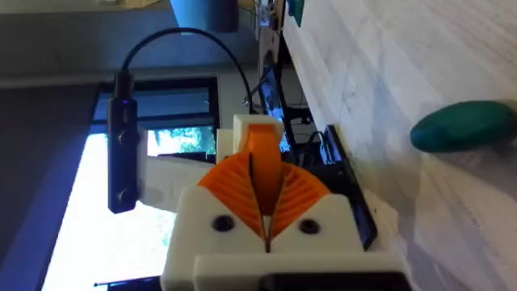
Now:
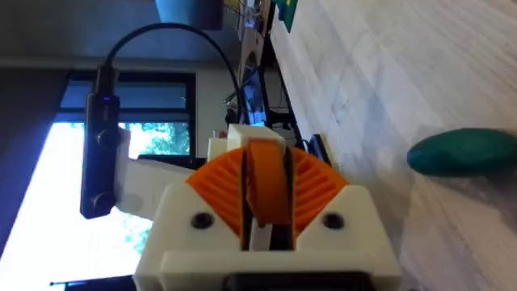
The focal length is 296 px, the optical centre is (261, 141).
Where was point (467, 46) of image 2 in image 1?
[460, 21]
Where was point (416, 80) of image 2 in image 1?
[416, 60]
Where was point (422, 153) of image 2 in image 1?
[423, 131]
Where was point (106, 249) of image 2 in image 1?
[143, 251]
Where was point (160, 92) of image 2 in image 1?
[184, 98]
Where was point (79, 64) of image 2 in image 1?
[108, 77]
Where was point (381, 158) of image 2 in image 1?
[390, 141]
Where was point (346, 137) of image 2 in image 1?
[357, 124]
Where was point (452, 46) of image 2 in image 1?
[447, 23]
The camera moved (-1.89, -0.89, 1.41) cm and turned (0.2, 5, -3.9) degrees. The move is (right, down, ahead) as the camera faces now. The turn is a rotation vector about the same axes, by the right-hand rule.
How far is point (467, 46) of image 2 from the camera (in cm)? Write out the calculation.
Match in image 1: (460, 21)
Lens distortion: small
Without the rotation = (460, 21) rotated by (-0.2, -5, 3.9) degrees = (431, 41)
Shift in x = 431 - 467 = -36 px
Pixels from centre = 431 - 261 = 170 px
Depth = (focal length * move right - pixels from centre * move ahead) / shift = (296 * (-1.89) - 170 * 1.41) / (-36) = (-559.44 - 239.7) / (-36) = -799.14 / (-36) = 22.2 cm
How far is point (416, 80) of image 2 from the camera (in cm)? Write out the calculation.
Match in image 1: (416, 60)
Lens distortion: small
Without the rotation = (416, 60) rotated by (-0.2, -5, 3.9) degrees = (389, 74)
Shift in x = 389 - 416 = -27 px
Pixels from centre = 389 - 261 = 128 px
Depth = (focal length * move right - pixels from centre * move ahead) / shift = (296 * (-1.89) - 128 * 1.41) / (-27) = (-559.44 - 180.48) / (-27) = -739.92 / (-27) = 27.4 cm
